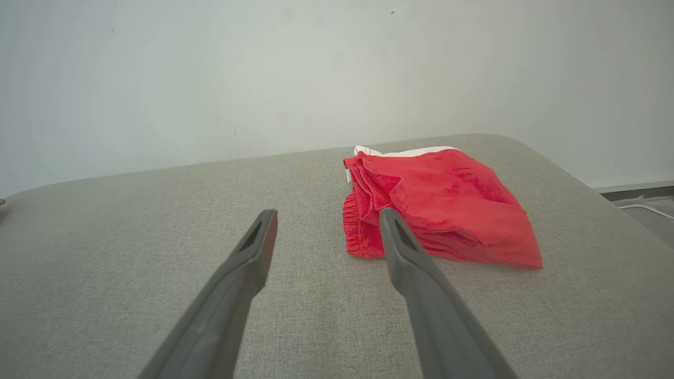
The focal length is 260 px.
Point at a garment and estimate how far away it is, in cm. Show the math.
Location: (459, 209)
Opposite edges: (346, 198), (523, 210)
Size in pixels = sqrt((523 - 346)^2 + (210 - 198)^2) = 177 px
True size: about 15.7 cm
Depth = focal length * true size / size in pixels = 260 * 15.7 / 177 = 23.1 cm
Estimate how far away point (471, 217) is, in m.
0.207
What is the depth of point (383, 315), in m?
0.194
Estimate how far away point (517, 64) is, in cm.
53.7
